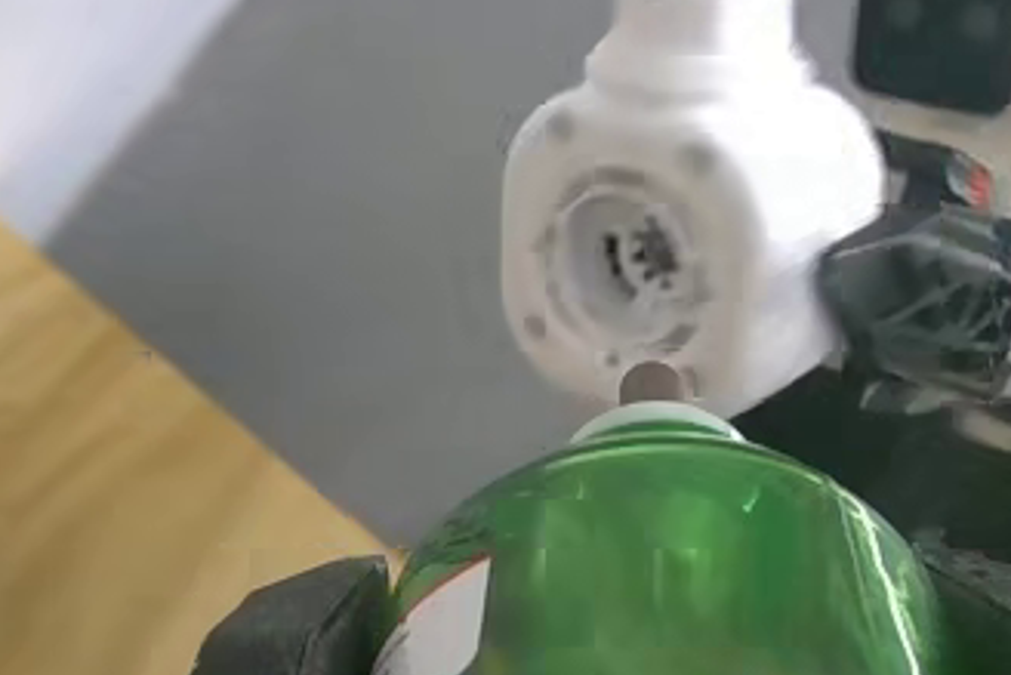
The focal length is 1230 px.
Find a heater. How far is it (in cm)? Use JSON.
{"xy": [691, 220], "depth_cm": 18.8}
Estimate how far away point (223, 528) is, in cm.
57.4
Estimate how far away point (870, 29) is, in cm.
24.3
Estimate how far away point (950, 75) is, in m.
0.24
